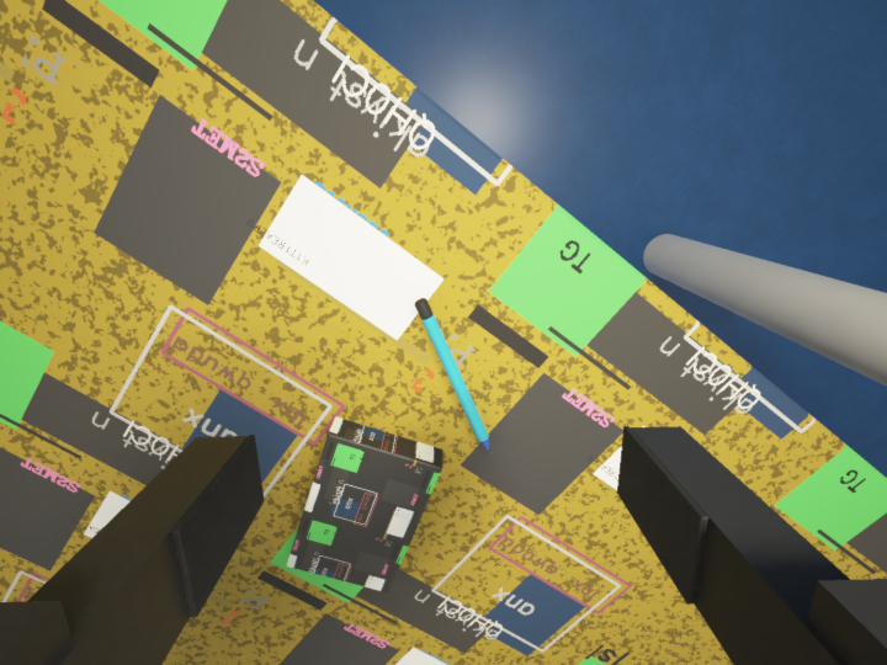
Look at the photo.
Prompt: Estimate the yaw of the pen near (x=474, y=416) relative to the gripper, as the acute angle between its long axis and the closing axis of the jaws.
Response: 68°

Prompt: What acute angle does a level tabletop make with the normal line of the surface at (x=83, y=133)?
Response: 90°

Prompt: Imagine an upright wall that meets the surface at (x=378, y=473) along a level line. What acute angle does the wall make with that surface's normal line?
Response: 0°

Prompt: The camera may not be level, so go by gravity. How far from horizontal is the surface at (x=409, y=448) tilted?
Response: 90°

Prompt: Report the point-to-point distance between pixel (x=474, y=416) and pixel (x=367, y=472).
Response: 0.068 m

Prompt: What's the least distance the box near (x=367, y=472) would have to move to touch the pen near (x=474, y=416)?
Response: 0.022 m

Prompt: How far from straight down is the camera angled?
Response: 20°

